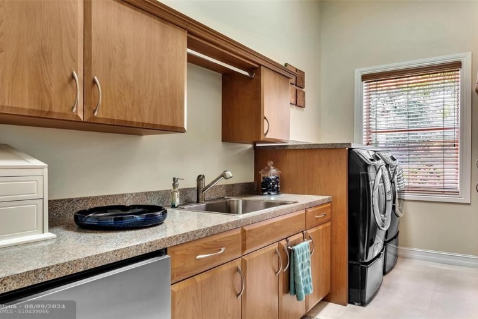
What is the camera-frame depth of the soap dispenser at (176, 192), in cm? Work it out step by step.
Opposite edges: (178, 177), (173, 207)
Actual size parallel to the image plane ≈ 18.8 cm
Size in the image = √((178 − 173)² + (207 − 177)²) = 30 px
Focal length ≈ 330 px
Distance from the camera = focal length × actual size / size in the image = 330 × 18.8 / 30 = 206.8 cm
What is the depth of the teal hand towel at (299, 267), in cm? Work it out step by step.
Opposite edges: (301, 242), (301, 301)
Actual size parallel to the image plane ≈ 35.8 cm
Size in the image = 301 − 242 = 59 px
Distance from the camera = focal length × actual size / size in the image = 330 × 35.8 / 59 = 200.2 cm
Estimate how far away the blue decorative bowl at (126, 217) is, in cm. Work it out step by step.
Opposite edges: (73, 217), (166, 217)
Actual size parallel to the image plane ≈ 36.8 cm
Size in the image = 166 − 73 = 93 px
Distance from the camera = focal length × actual size / size in the image = 330 × 36.8 / 93 = 130.6 cm
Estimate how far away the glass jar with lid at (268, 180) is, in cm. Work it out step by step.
Opposite edges: (270, 160), (270, 195)
Actual size parallel to the image plane ≈ 28.9 cm
Size in the image = 195 − 160 = 35 px
Distance from the camera = focal length × actual size / size in the image = 330 × 28.9 / 35 = 272.5 cm
